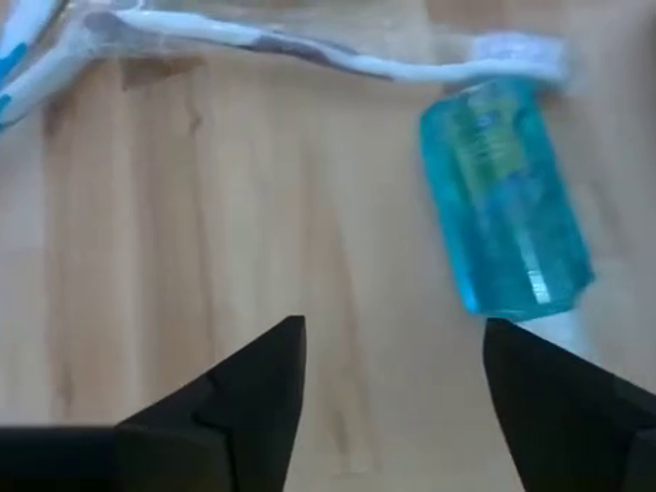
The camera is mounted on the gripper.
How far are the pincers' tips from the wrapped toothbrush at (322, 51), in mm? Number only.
112

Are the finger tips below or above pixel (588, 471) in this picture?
above

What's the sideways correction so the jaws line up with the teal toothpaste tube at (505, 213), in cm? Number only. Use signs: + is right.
+3.3

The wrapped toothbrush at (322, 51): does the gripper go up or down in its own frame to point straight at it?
up

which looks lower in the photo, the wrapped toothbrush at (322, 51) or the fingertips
the fingertips

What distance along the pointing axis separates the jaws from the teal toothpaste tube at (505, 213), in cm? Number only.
3.1

